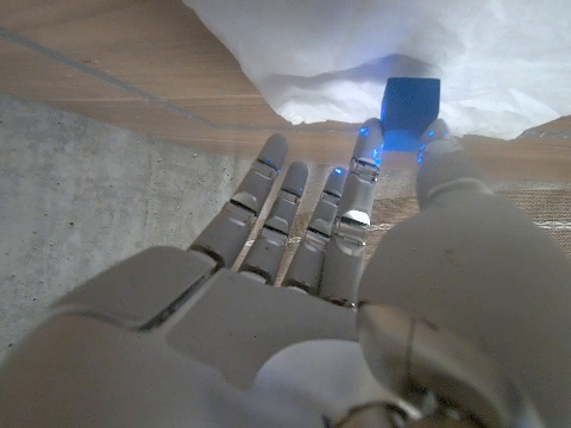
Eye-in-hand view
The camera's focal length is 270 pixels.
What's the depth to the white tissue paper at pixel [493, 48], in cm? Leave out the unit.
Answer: 10.5
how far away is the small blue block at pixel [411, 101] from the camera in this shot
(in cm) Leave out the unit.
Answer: 11.9
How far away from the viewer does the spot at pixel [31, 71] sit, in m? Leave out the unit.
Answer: 0.268
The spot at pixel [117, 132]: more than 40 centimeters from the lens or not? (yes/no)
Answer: yes
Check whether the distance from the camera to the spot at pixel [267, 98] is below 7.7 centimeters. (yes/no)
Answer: no
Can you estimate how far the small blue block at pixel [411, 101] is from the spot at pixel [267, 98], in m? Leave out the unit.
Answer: 0.103
